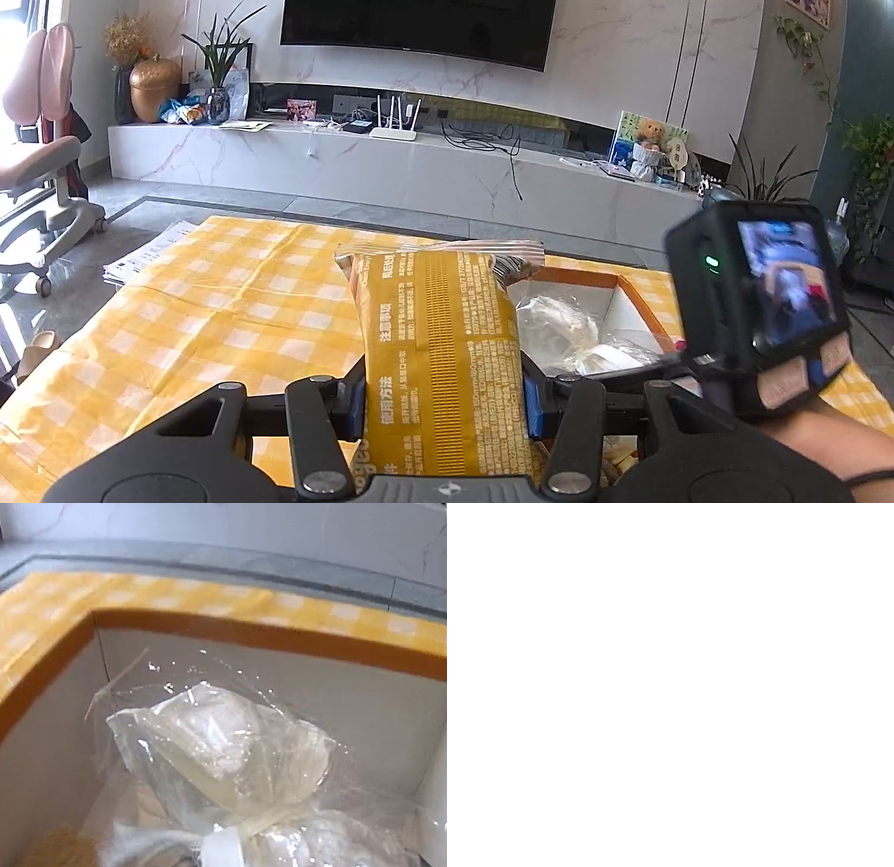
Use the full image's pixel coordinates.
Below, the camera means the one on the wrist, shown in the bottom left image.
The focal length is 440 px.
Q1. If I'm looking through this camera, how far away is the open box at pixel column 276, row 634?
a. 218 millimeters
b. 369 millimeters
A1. a

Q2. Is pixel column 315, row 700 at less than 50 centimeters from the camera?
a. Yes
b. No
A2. a

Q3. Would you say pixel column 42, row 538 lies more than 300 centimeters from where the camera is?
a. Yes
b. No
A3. b

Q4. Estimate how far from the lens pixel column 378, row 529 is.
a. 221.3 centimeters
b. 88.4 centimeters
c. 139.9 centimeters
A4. c

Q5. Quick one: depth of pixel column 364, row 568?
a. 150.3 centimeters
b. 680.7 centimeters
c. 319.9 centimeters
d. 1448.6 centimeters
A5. a

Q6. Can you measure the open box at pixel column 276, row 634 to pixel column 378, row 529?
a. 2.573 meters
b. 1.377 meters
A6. b

